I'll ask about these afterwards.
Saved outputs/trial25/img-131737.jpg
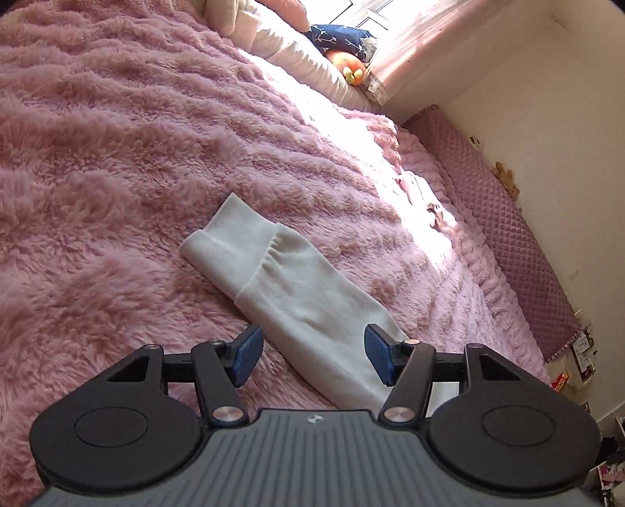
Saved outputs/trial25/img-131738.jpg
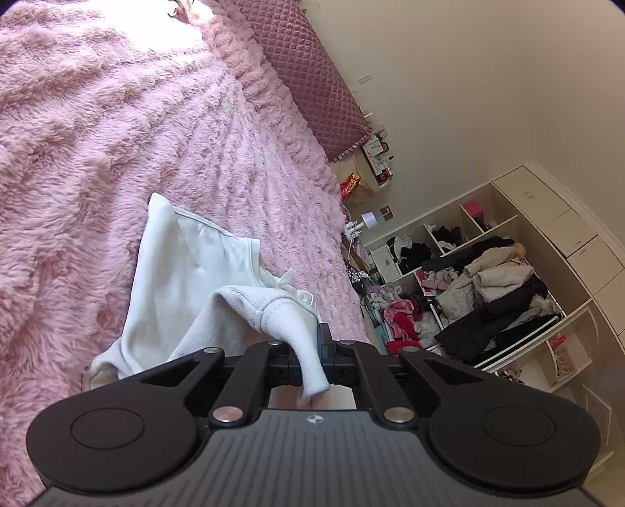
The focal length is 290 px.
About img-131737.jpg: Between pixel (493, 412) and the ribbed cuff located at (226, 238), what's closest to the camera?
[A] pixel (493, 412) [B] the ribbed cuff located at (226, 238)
[A]
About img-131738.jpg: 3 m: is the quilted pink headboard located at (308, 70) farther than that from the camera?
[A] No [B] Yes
[A]
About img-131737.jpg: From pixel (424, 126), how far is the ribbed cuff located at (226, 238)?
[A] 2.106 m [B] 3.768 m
[A]
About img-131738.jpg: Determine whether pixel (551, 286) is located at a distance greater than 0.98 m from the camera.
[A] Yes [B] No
[A]
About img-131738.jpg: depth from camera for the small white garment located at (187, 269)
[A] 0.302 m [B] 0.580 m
[A]
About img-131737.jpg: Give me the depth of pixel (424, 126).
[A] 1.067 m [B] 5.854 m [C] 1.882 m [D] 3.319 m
[C]
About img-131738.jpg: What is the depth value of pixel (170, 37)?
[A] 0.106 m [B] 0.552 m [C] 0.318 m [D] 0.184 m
[B]
